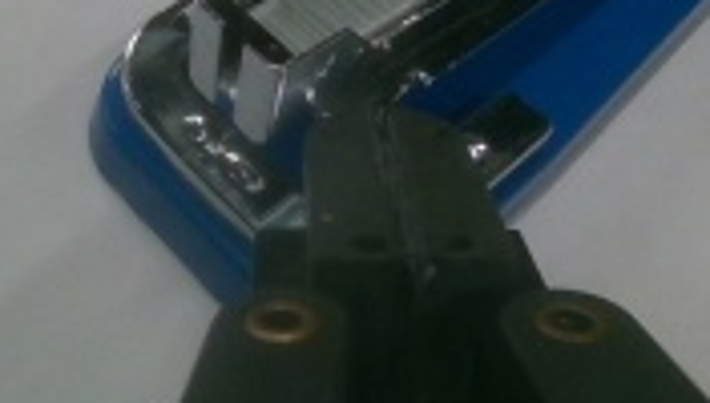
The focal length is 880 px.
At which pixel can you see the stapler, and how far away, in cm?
[486, 26], 12.6 cm

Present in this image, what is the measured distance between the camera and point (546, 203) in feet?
0.466

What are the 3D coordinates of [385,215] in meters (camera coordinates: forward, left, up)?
(0.081, -0.003, -0.001)

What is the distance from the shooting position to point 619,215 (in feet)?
0.472

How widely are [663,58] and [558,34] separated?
0.028 m

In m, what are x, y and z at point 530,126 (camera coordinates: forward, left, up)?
(0.129, -0.025, 0.011)

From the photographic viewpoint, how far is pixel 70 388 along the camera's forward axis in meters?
0.111

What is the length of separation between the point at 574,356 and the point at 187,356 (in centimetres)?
6.3

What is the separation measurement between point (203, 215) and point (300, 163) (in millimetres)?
17

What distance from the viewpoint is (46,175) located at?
12.7 cm

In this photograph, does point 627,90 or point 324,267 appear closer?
point 324,267

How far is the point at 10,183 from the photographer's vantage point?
12.5cm

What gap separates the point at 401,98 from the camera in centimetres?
11.6

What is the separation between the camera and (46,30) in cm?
14.1

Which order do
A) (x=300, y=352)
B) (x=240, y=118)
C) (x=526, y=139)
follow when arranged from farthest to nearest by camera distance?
(x=526, y=139)
(x=240, y=118)
(x=300, y=352)

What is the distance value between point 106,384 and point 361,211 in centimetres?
5.1

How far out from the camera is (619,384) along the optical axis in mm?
65

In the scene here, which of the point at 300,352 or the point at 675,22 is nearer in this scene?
the point at 300,352

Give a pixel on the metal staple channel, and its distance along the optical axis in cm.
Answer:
(357, 6), 11.0 cm
